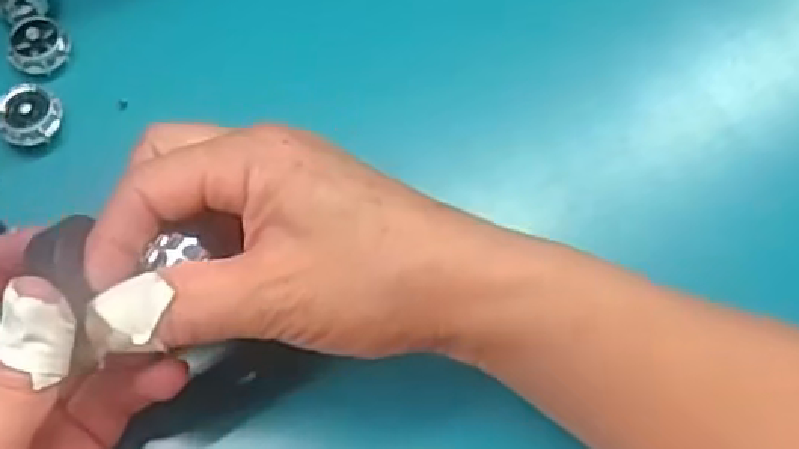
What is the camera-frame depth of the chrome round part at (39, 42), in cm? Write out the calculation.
Edge pixels: (8, 46), (71, 46)
True span parallel to the image plane ≈ 2.6 cm
Span in the image = 71 - 8 = 63 px
Focal length ≈ 930 px
Distance from the camera = focal length * true span / span in the image = 930 * 2.6 / 63 = 38.4 cm
